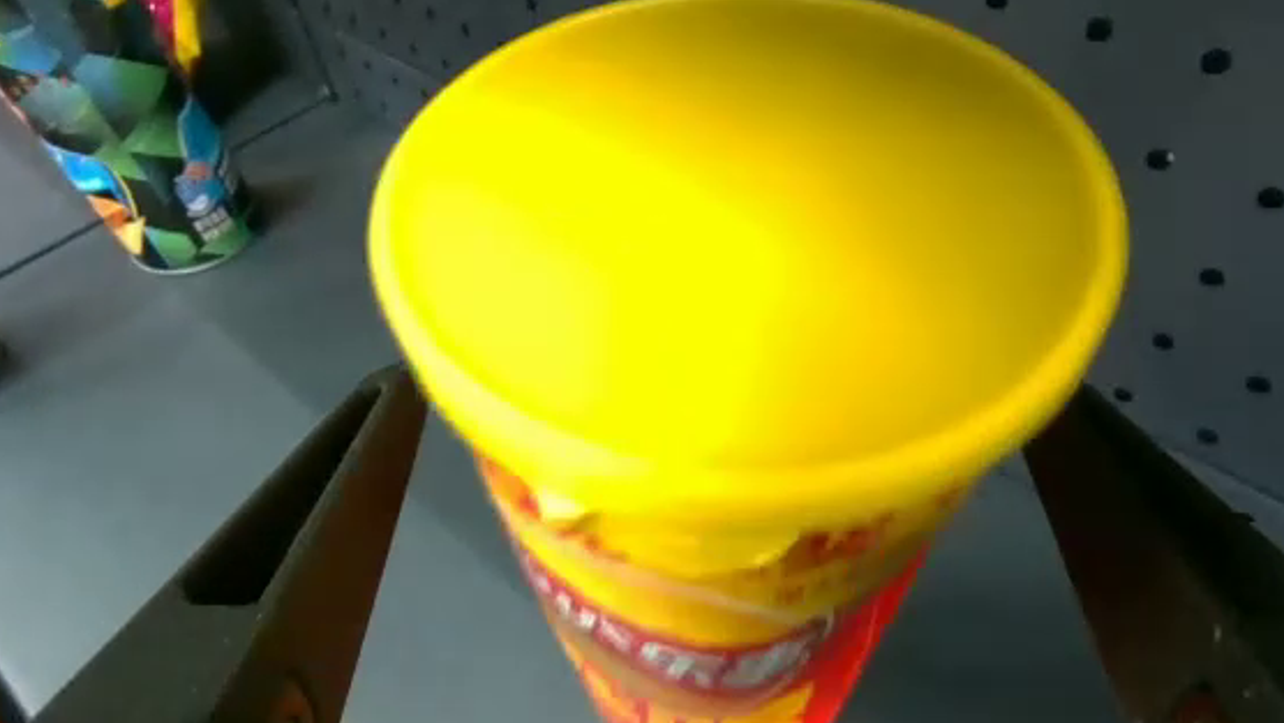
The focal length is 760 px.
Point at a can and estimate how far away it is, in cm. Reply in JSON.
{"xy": [70, 54], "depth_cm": 28.0}
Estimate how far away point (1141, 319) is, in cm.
21.3
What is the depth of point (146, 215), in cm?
33.4
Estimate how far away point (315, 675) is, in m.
0.084
